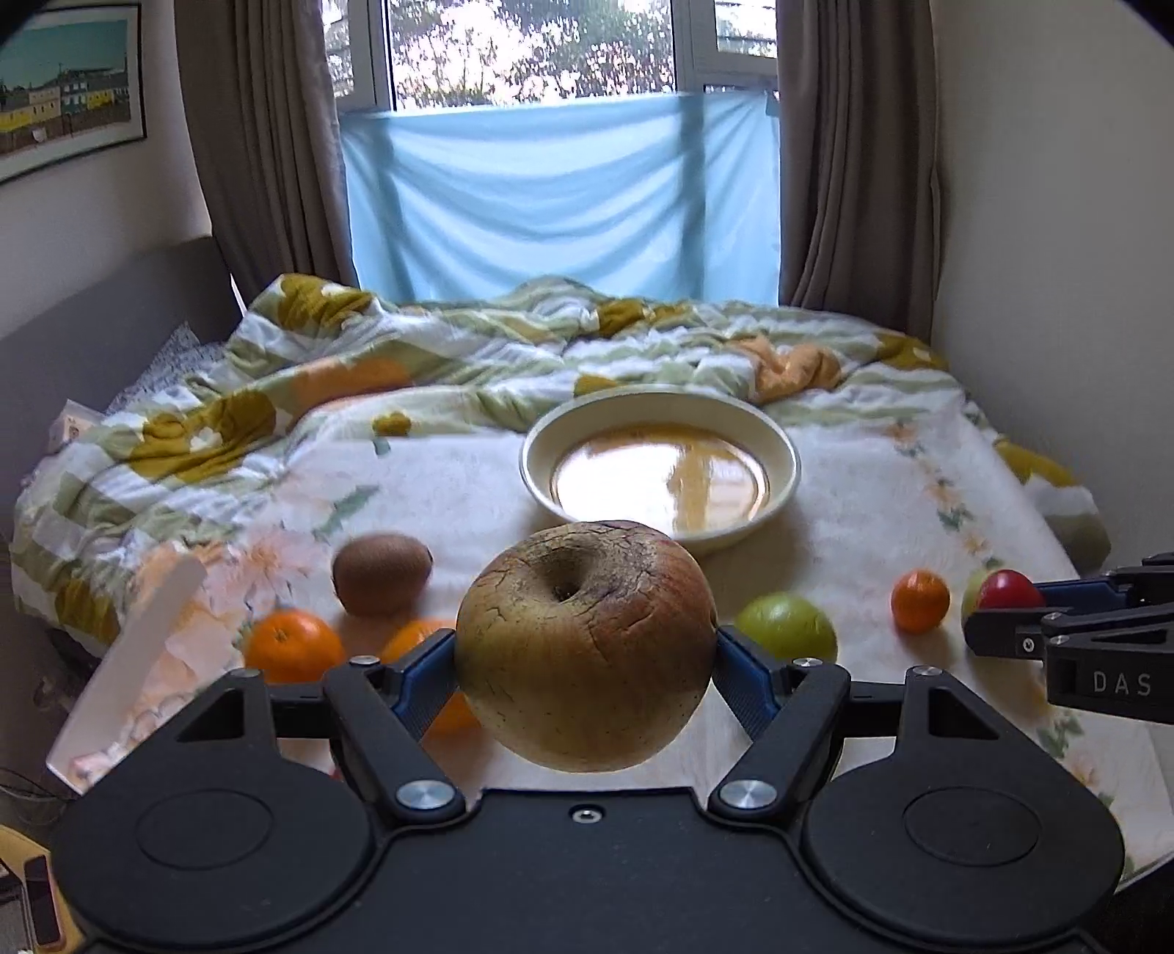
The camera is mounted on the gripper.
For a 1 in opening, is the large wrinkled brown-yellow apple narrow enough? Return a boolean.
false
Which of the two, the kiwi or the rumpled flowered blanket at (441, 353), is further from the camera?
the rumpled flowered blanket
